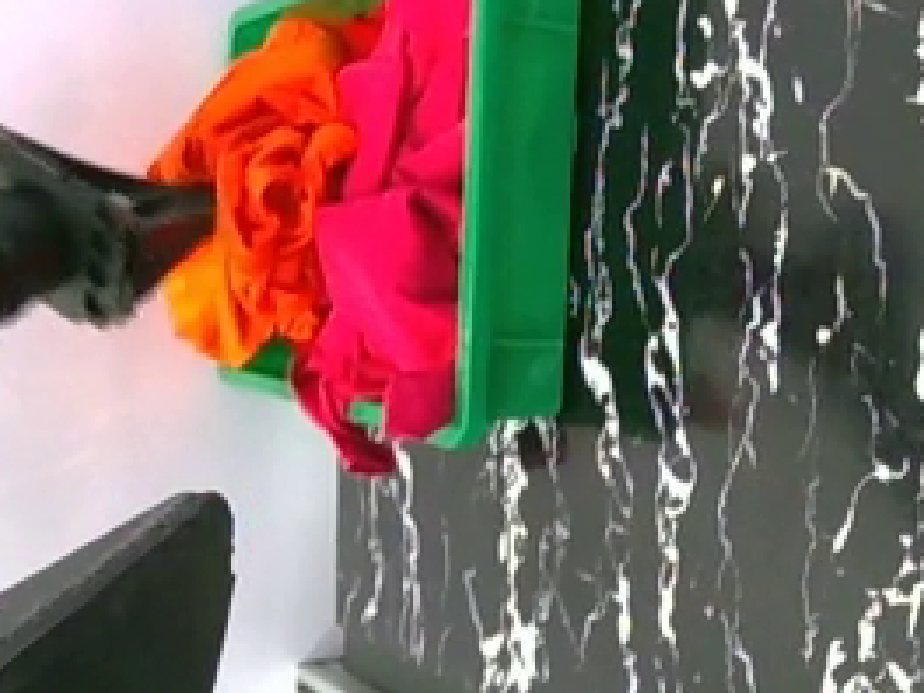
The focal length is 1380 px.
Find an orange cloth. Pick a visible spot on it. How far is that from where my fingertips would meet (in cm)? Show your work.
Where the fingertips would meet: pixel (617, 512), depth ~ 14.9 cm
Orange cloth: pixel (274, 141), depth ~ 74.7 cm
Ahead = object depth - fingertip depth = 74.7 - 14.9 = 59.8 cm
Right of the fingertips ~ -19.4 cm
Down from the fingertips ~ -12.4 cm
Distance = sqrt(ahead**2 + right**2 + down**2) = sqrt(59.8**2 + (-19.4)**2 + (-12.4)**2) = 64.1 cm
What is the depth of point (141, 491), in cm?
90.1
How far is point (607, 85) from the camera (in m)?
0.637
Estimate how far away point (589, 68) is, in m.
0.649
